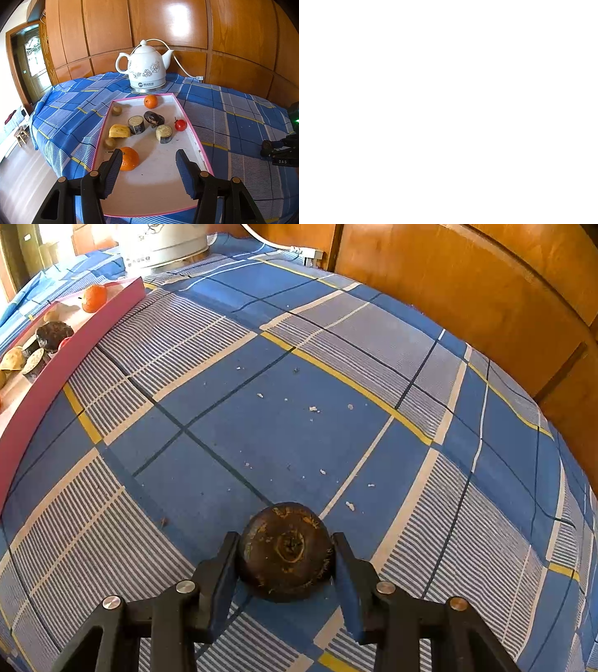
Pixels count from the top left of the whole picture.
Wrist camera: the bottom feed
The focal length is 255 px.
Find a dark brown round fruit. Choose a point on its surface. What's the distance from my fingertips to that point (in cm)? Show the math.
Where the fingertips would meet: pixel (286, 540), depth ≈ 12.9 cm
Dark brown round fruit: pixel (285, 552), depth ≈ 10.1 cm
Ahead = object depth − fingertip depth = 10.1 − 12.9 = -2.8 cm
Right of the fingertips ≈ -0.1 cm
Down from the fingertips ≈ -0.3 cm
Straight-line distance = √(ahead² + right² + down²) = √((-2.8)² + (-0.1)² + (-0.3)²) = 2.8 cm
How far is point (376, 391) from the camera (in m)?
0.177
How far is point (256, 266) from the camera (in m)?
0.269
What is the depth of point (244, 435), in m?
0.149
